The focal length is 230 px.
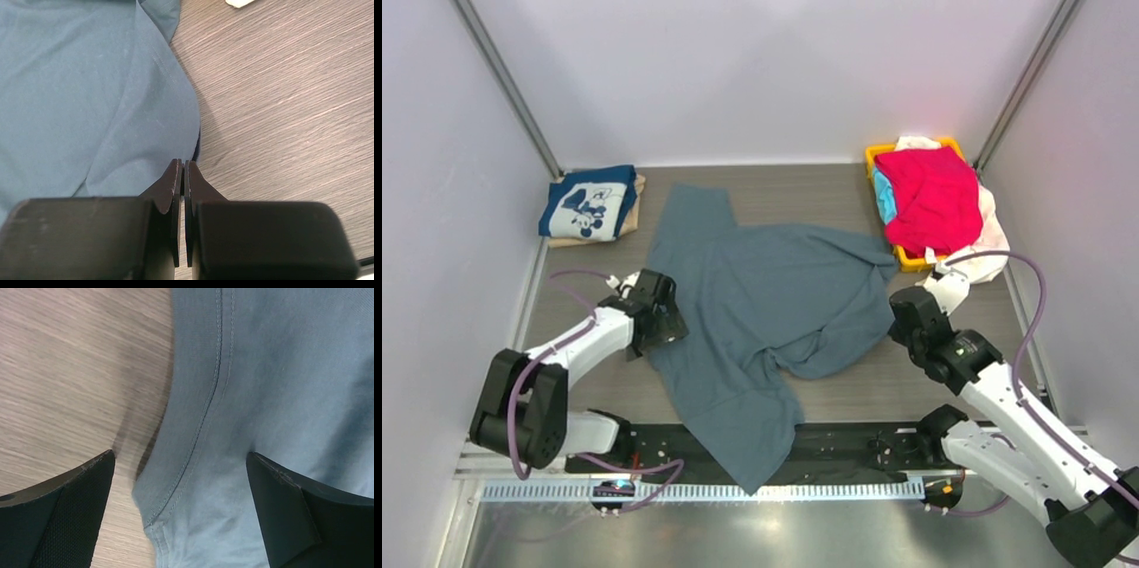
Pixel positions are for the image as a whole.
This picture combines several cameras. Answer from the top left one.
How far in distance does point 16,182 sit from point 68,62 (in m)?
0.19

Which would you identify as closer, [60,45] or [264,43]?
[264,43]

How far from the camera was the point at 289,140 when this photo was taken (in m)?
0.24

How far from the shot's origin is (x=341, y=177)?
0.23 metres

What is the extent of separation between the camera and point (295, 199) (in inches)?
9.64

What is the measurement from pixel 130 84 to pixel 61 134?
0.12 metres

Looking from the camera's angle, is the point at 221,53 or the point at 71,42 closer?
the point at 221,53

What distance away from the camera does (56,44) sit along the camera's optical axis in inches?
12.18

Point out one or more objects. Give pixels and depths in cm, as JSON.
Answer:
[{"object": "cloth", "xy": [76, 87], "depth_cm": 30.3}]

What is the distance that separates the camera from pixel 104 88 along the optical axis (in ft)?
0.96

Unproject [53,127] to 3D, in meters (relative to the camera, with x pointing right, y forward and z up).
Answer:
(-0.184, 0.311, 0.018)

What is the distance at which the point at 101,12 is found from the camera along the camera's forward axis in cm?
29.4

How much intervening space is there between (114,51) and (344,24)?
0.26 meters

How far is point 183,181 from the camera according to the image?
11.3cm

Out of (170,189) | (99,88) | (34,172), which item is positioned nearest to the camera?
(170,189)

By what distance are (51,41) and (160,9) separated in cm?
16.0

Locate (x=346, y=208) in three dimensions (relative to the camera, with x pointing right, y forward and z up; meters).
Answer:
(0.164, 0.234, -0.071)

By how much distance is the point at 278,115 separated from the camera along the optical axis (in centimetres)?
24.8
